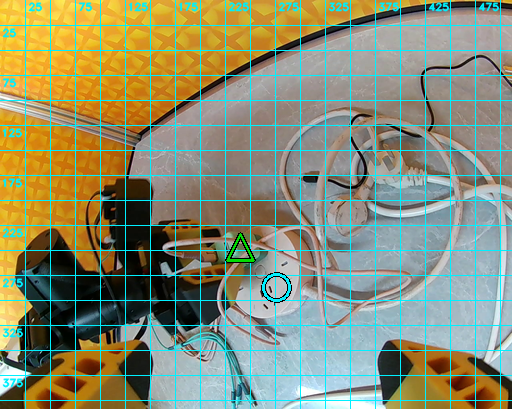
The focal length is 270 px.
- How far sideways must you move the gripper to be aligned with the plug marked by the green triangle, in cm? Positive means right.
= -2.1
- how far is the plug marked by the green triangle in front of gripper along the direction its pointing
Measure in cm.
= 16.5
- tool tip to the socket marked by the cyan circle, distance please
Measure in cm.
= 17.7
